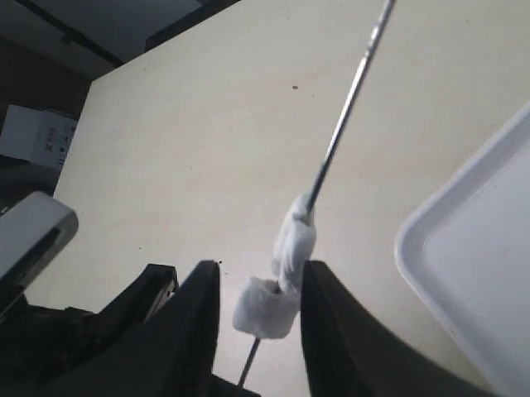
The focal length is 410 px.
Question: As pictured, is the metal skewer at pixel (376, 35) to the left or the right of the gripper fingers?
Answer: Right.

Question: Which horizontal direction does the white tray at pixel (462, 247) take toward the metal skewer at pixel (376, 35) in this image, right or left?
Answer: Left.

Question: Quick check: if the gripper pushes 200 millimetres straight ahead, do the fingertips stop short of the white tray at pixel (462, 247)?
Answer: No.

